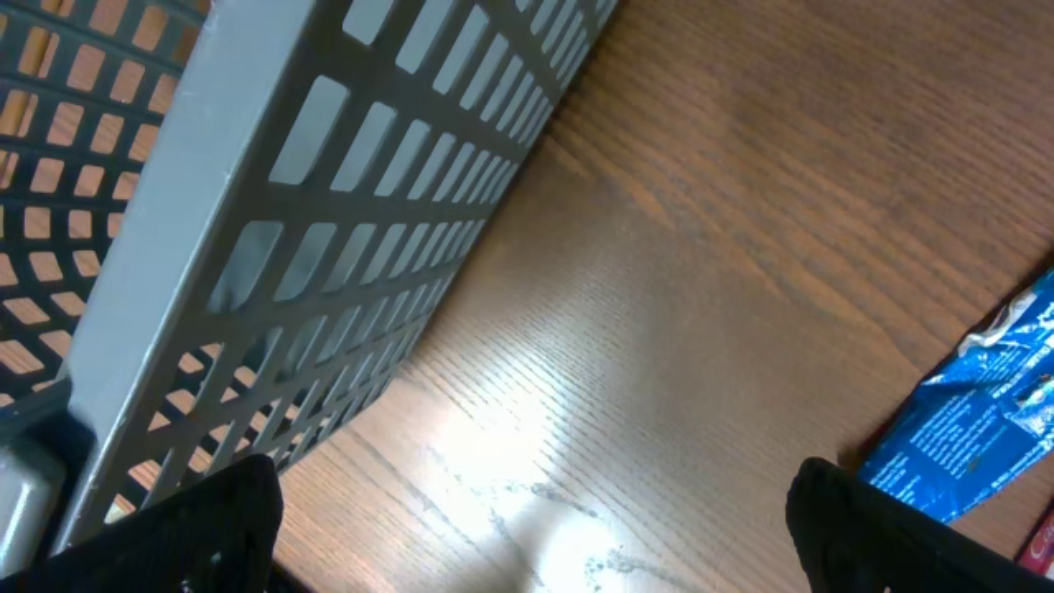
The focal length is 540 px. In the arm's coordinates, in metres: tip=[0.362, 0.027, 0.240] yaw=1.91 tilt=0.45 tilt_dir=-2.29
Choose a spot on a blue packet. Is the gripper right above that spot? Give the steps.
Blue packet: at (972, 434)
Where the gripper would land: (620, 323)
Gap right in the picture ≈ 0.183 m
Gap up in the picture ≈ -0.049 m
Picture right, in the arm's axes = (cos(yaw), sin(yaw)) = (cos(1.91), sin(1.91)) = (-0.333, 0.943)
Picture up, in the arm's axes = (-sin(yaw), cos(yaw)) = (-0.943, -0.333)
Move = gap right × picture right + gap up × picture up = 0.183 × (-0.333, 0.943) + (-0.049) × (-0.943, -0.333) = (-0.015, 0.189) m
Target = tip + move = (0.362, 0.027) + (-0.015, 0.189) = (0.347, 0.216) m
Distance to move = √((-0.015)² + 0.189²) = 0.190 m
Lined up (within 0.02 m)? 0.190 ≥ 0.02, so no
